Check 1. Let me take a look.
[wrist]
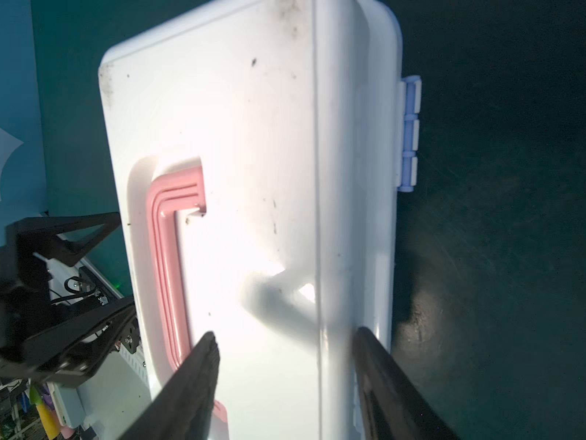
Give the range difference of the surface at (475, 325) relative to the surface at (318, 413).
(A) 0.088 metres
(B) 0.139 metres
A
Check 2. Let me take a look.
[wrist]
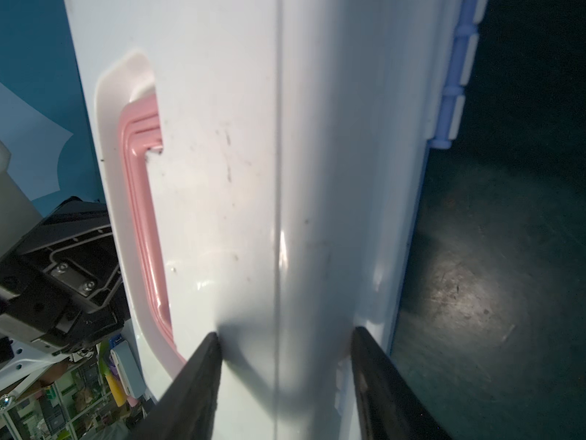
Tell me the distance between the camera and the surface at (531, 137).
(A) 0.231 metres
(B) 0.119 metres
B
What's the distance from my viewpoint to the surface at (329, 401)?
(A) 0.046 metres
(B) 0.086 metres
B
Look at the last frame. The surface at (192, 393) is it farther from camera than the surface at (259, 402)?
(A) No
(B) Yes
A
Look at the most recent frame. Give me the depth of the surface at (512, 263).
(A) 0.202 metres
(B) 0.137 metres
B
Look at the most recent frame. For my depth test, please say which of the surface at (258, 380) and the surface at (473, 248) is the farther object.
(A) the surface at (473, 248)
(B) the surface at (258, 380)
A
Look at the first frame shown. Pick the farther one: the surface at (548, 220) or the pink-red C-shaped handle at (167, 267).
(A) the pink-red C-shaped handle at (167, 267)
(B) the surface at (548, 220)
B
